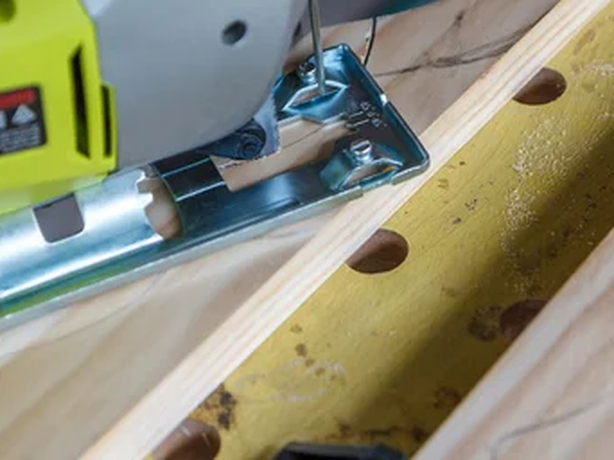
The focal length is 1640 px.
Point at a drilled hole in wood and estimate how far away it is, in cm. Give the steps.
Position in the image: (379, 252)
Opposite edges: (350, 266), (408, 243)
Size in the image = √((408 - 350)² + (266 - 243)²) = 62 px
Actual size ≈ 2.0 cm
Distance from the camera = focal length · actual size / size in the image = 1640 · 2.0 / 62 = 52.9 cm
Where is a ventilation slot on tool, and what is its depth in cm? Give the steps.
Position in the image: (79, 103)
Opposite edges: (78, 49), (85, 157)
Size in the image = √((85 - 78)² + (157 - 49)²) = 108 px
Actual size ≈ 3.1 cm
Distance from the camera = focal length · actual size / size in the image = 1640 · 3.1 / 108 = 47.1 cm
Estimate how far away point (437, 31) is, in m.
0.569
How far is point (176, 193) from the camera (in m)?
0.516
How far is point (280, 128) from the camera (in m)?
0.536
